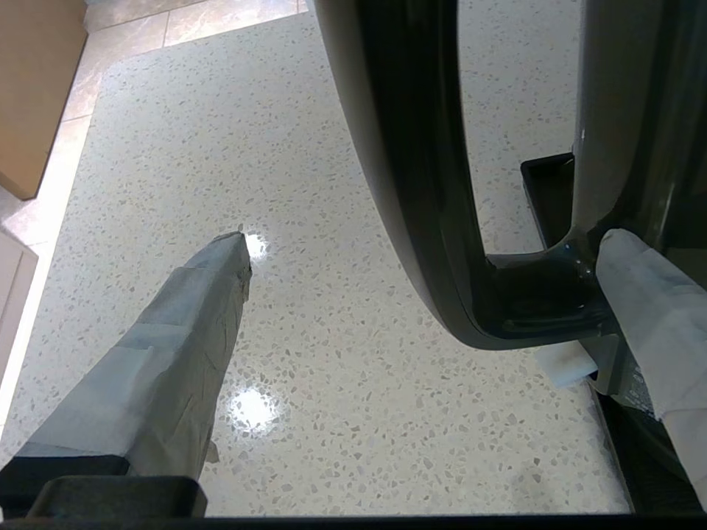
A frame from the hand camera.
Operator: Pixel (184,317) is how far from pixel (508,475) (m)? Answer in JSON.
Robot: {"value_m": 0.177}
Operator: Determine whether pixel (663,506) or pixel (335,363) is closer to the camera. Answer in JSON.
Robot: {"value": "pixel (663,506)"}
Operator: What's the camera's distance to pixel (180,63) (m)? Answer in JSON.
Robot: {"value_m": 0.445}
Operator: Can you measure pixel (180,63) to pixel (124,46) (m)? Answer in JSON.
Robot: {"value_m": 2.144}
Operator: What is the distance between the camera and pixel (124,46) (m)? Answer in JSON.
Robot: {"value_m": 2.230}
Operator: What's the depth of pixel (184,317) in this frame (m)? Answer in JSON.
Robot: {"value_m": 0.106}
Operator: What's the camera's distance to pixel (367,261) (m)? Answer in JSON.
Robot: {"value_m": 0.292}
